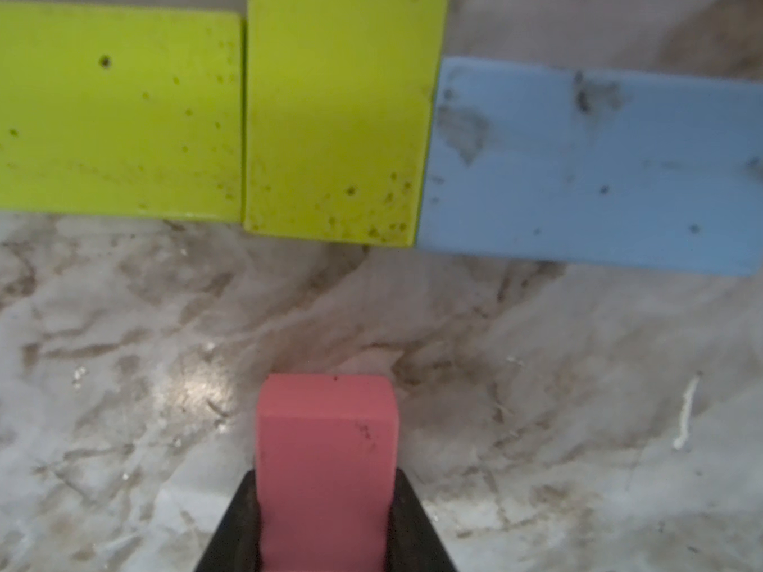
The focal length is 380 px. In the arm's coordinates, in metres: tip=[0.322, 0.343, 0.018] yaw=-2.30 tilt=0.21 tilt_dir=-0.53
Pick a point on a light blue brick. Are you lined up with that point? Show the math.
Light blue brick: pixel (611, 168)
Spot straight below the gripper: (328, 491)
Error right in the image ≈ 0.047 m
Error up in the image ≈ 0.074 m
Image right, in the arm's axes = (cos(yaw), sin(yaw)) = (cos(-2.30), sin(-2.30)) = (-0.666, -0.746)
Image up, in the arm's axes = (-sin(yaw), cos(yaw)) = (0.746, -0.666)
Move = error right × image right + error up × image up = 0.047 × (-0.666, -0.746) + 0.074 × (0.746, -0.666) = (0.024, -0.084) m
New position = tip + move = (0.322, 0.343) + (0.024, -0.084) = (0.346, 0.259) m
Distance to move = √(0.024² + (-0.084)²) = 0.087 m
Lined up (within 0.02 m)? 0.087 ≥ 0.02, so no
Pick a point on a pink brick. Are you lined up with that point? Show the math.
Pink brick: pixel (326, 454)
Spot straight below the gripper: (328, 491)
Error right in the image ≈ 0.001 m
Error up in the image ≈ 0.023 m
Image right, in the arm's axes = (cos(yaw), sin(yaw)) = (cos(-2.30), sin(-2.30)) = (-0.666, -0.746)
Image up, in the arm's axes = (-sin(yaw), cos(yaw)) = (0.746, -0.666)
Move = error right × image right + error up × image up = 0.001 × (-0.666, -0.746) + 0.023 × (0.746, -0.666) = (0.016, -0.016) m
New position = tip + move = (0.322, 0.343) + (0.016, -0.016) = (0.338, 0.327) m
Distance to move = √(0.016² + (-0.016)²) = 0.023 m
Lined up (within 0.02 m)? 0.023 ≥ 0.02, so no
